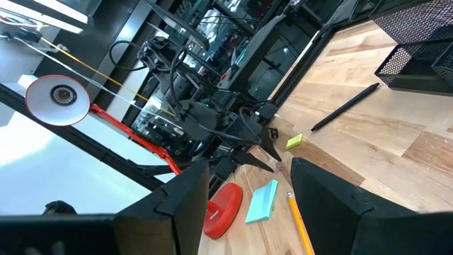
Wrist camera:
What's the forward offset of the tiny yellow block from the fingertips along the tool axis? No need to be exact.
0.35 m

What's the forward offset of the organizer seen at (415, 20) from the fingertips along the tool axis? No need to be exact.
0.21 m

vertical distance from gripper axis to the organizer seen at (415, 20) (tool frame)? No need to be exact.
up: 0.08 m

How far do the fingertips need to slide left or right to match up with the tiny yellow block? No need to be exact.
right: 0.13 m

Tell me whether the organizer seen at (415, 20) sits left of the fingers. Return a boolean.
false

